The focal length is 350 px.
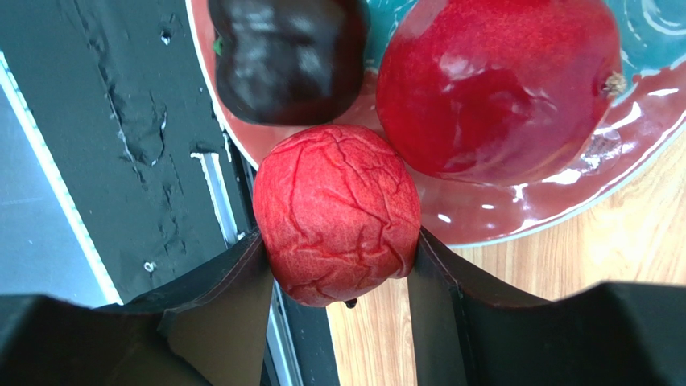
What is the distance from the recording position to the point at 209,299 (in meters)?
0.074

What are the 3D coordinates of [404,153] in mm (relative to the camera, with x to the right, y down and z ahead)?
(24, -13, 125)

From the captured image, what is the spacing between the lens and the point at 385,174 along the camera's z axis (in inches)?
4.64

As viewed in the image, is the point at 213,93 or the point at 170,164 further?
the point at 170,164

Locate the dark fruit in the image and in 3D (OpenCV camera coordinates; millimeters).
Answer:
(286,56), at (-18, -45, 116)

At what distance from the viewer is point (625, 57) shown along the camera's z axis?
0.143m

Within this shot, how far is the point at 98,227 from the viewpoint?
0.230m

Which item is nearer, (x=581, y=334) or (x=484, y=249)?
(x=581, y=334)

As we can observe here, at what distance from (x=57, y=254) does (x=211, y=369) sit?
0.806ft

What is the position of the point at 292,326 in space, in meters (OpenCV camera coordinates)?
(-0.034, 0.100, 0.255)

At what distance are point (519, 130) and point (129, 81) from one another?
0.633ft

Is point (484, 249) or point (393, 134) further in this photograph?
point (484, 249)

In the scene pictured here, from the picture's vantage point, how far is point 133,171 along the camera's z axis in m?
0.209

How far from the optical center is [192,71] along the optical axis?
18.3 cm

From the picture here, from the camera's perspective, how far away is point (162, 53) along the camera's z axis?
0.180 m

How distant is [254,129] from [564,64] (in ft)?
0.410

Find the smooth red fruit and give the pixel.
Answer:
(499, 80)

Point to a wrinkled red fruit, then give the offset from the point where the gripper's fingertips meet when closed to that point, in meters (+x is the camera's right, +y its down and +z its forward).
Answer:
[338,206], offset (0.001, -0.013, -0.040)

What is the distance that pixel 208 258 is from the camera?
0.760 feet

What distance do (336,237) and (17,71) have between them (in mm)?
212
